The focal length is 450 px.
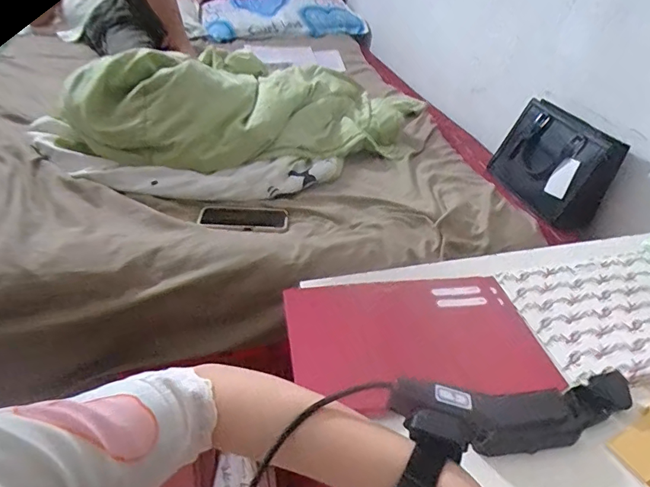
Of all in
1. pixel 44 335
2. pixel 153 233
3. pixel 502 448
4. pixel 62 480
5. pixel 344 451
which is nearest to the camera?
pixel 62 480

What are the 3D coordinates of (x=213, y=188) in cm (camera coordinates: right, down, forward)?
(-22.6, -11.2, 90.3)

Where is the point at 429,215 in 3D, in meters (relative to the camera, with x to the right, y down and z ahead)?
(0.208, -0.056, 0.893)

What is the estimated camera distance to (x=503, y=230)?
0.894m

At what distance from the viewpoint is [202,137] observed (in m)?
0.875

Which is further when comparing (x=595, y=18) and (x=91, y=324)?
(x=595, y=18)

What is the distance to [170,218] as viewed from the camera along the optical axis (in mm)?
830

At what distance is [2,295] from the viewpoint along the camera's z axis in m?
0.655

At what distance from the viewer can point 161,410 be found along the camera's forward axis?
317 millimetres

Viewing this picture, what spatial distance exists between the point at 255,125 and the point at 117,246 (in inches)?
15.41

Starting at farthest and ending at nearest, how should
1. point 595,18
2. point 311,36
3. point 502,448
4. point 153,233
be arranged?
point 311,36
point 595,18
point 153,233
point 502,448

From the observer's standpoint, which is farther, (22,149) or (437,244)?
(22,149)

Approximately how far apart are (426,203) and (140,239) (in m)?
0.553

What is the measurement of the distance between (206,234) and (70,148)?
1.326 feet

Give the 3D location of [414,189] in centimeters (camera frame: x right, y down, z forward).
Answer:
(19.4, -11.6, 96.8)

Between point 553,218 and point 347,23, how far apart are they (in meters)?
1.430

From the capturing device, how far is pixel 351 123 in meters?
1.132

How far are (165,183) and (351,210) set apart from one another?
38.0cm

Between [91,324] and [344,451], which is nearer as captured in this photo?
[344,451]

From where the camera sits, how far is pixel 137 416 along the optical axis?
0.300 meters

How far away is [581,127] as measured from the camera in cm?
94.7

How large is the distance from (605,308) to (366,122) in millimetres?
734

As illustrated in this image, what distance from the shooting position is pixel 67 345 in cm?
70.0
